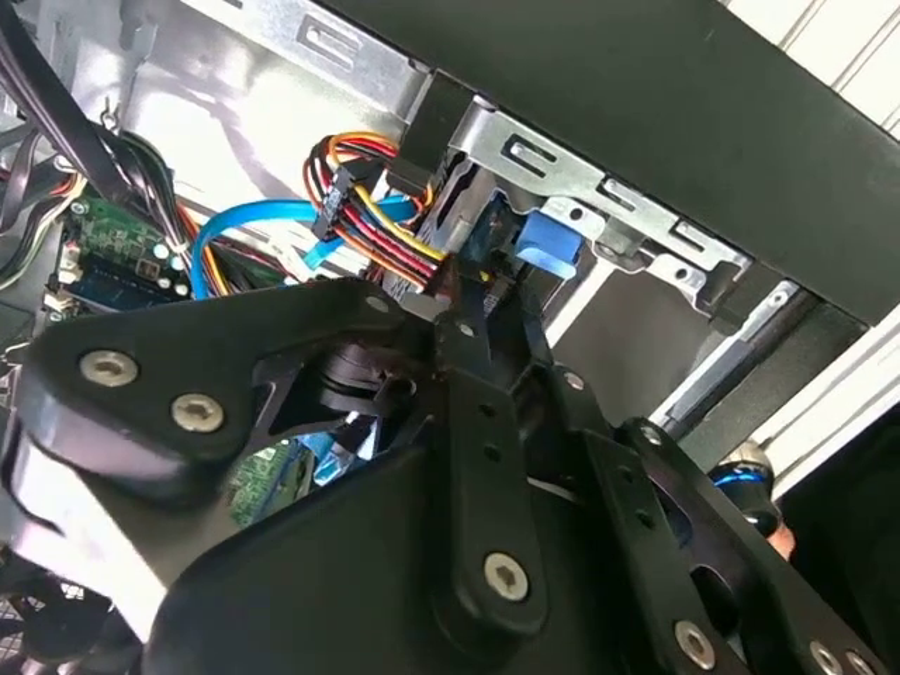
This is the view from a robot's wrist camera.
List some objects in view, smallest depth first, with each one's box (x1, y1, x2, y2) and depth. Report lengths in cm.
1. blue plastic latch: [516, 212, 582, 280]; 14.6 cm
2. black cable bundle: [0, 0, 131, 204]; 14.8 cm
3. multicolored power cable: [304, 132, 444, 287]; 15.0 cm
4. black cable bundle: [103, 129, 190, 250]; 21.6 cm
5. black cable bundle: [0, 198, 60, 284]; 27.8 cm

